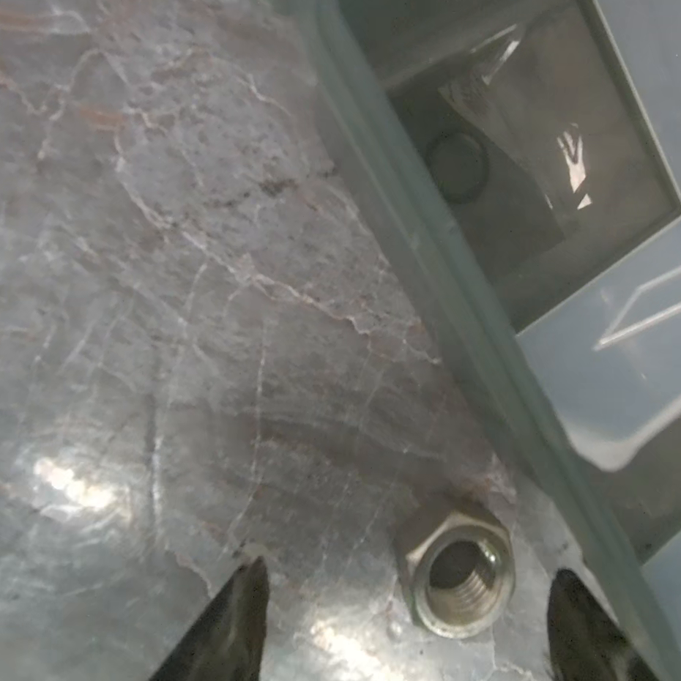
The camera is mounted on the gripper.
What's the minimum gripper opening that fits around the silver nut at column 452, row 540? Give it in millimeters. around 26 millimeters
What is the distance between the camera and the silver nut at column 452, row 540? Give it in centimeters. around 10.5 centimeters
